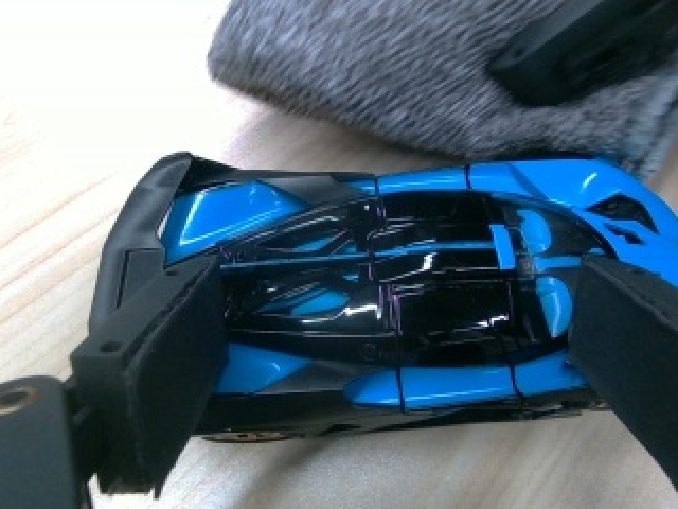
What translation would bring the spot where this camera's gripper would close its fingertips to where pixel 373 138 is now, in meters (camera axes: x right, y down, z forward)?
(-0.001, -0.049, 0.052)

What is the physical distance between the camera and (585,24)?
111 millimetres

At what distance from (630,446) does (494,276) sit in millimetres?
64

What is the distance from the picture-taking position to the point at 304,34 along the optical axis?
13.2 cm

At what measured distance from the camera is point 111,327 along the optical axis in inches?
2.66

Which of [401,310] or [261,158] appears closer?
[401,310]

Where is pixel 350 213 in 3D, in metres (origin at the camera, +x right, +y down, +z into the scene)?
(0.003, -0.009, 0.101)

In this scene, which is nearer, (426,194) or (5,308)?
(426,194)

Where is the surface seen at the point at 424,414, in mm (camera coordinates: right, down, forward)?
(19, 36, 102)

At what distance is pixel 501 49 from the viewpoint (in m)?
0.129

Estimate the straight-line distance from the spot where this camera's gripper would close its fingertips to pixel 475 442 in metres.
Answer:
0.045

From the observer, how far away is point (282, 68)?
0.135 metres

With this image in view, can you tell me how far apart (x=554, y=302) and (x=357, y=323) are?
0.131 feet

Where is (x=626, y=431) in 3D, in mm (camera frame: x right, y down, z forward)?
(73, 45, 114)

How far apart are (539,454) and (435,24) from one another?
4.64 inches

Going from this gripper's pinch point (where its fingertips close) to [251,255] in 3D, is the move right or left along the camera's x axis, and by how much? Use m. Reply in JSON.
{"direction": "left", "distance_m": 0.032}

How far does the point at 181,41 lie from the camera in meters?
0.195

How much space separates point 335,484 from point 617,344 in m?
0.073

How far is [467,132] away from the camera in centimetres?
13.7

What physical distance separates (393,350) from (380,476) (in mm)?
41

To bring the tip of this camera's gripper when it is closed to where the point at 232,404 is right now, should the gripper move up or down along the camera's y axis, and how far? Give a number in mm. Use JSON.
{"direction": "down", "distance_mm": 21}

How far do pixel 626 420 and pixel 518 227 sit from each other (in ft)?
0.138

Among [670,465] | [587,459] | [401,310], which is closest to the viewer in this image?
[670,465]

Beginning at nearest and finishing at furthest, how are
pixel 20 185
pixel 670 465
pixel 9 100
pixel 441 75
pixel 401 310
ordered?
pixel 670 465
pixel 401 310
pixel 441 75
pixel 20 185
pixel 9 100

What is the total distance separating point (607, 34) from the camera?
4.43 inches

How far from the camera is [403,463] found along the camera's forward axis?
4.47 inches
